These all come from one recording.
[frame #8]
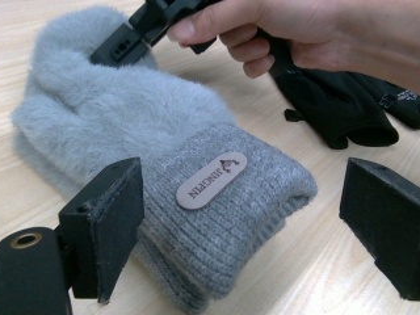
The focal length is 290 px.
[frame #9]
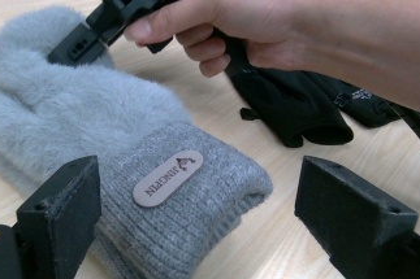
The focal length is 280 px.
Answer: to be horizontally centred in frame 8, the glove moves right.
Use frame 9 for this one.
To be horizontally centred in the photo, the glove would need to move right.
